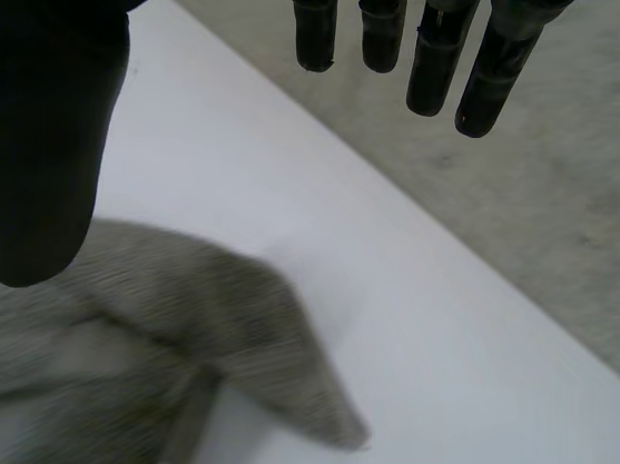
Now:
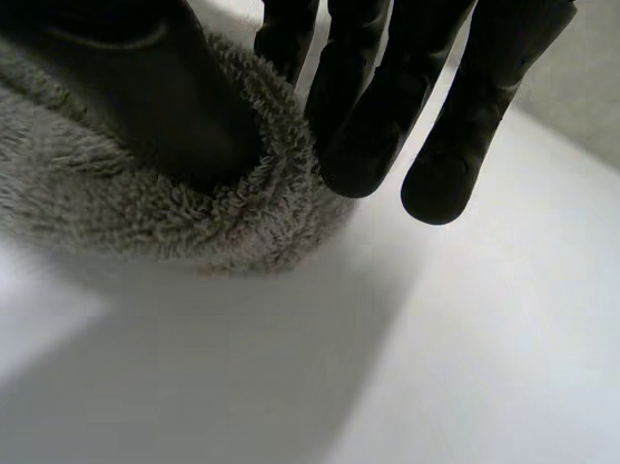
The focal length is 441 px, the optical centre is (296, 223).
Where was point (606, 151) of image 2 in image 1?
[538, 293]
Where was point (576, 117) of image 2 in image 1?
[512, 257]
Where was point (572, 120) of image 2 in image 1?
[509, 259]
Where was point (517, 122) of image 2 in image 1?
[453, 261]
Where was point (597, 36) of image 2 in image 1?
[535, 187]
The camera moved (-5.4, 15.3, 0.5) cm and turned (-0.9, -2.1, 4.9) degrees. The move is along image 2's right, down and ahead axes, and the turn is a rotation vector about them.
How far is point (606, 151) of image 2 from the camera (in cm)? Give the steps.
In image 1: (538, 293)
Lens distortion: small
With the camera's turn undone = (538, 293) rotated by (0.9, 2.1, -4.9) degrees = (564, 265)
Disparity in y = 265 − 151 = 114 px
Pixels from centre = 265 − 223 = 42 px
Depth = (focal length × move down − pixels from centre × move ahead) ÷ disparity = (441 × 15.3 − 42 × 0.5) ÷ 114 = (6747.3 − 21) ÷ 114 = 6726.3 ÷ 114 = 59.0 cm
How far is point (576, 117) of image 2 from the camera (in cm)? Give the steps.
In image 1: (512, 257)
Lens distortion: small
With the camera's turn undone = (512, 257) rotated by (0.9, 2.1, -4.9) degrees = (534, 231)
Disparity in y = 231 − 117 = 114 px
Pixels from centre = 231 − 223 = 8 px
Depth = (focal length × move down − pixels from centre × move ahead) ÷ disparity = (441 × 15.3 − 8 × 0.5) ÷ 114 = (6747.3 − 4) ÷ 114 = 6743.3 ÷ 114 = 59.2 cm
